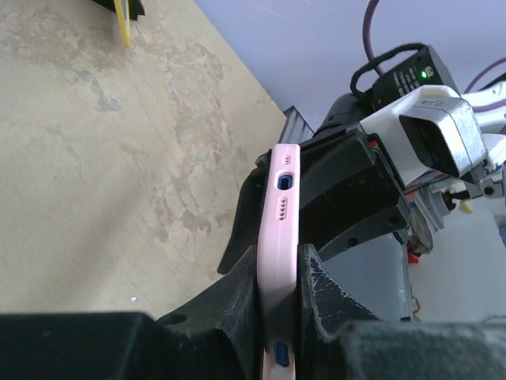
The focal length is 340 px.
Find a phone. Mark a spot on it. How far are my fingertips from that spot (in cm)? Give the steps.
Where the fingertips would meet: pixel (283, 250), depth ≈ 14.8 cm
Phone: pixel (278, 227), depth ≈ 10.7 cm
Ahead = object depth − fingertip depth = 10.7 − 14.8 = -4.1 cm
Right of the fingertips ≈ 0.1 cm
Down from the fingertips ≈ -1.4 cm
Total distance = √(ahead² + right² + down²) = √((-4.1)² + 0.1² + (-1.4)²) = 4.3 cm
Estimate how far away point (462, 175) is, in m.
0.209
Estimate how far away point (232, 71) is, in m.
0.658
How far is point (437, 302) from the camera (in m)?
2.914
